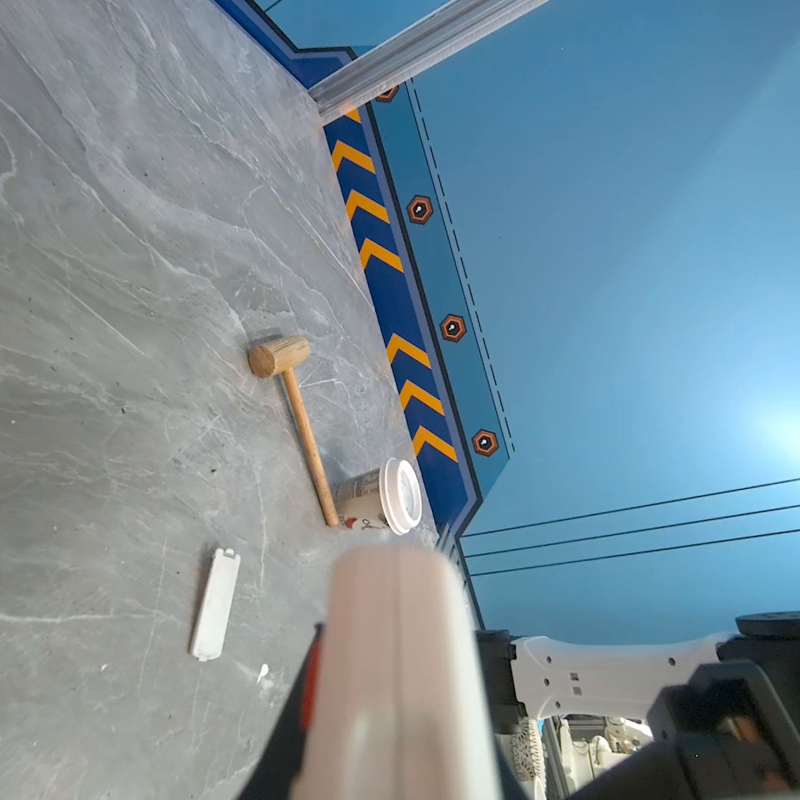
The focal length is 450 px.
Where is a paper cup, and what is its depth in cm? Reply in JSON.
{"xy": [377, 498], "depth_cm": 43.8}
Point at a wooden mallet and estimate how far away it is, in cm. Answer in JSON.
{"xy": [275, 359], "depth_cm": 38.8}
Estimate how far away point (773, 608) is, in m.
0.69
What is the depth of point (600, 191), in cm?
67.9
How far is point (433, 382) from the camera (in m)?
0.81
